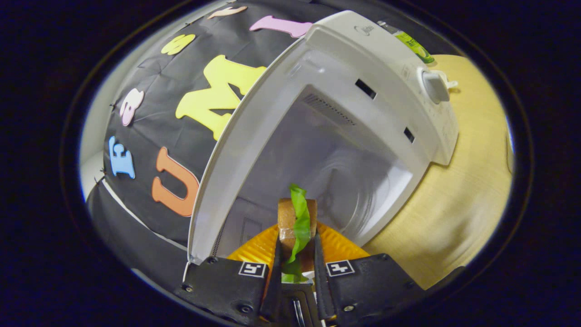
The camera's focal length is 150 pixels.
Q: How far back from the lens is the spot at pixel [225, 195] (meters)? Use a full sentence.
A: The spot at pixel [225, 195] appears at a camera distance of 0.097 meters.
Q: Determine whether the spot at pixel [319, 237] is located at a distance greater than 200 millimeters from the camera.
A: no
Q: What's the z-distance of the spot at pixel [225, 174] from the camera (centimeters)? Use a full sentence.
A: Relative to the camera, the spot at pixel [225, 174] sits at a depth of 9.1 centimeters.
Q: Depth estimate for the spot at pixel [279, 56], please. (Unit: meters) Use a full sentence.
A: The spot at pixel [279, 56] sits 0.068 meters from the camera.
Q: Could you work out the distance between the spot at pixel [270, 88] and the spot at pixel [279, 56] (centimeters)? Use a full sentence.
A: From the spot at pixel [270, 88] to the spot at pixel [279, 56] it is 2.8 centimeters.
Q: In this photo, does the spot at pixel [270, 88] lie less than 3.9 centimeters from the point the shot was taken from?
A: no
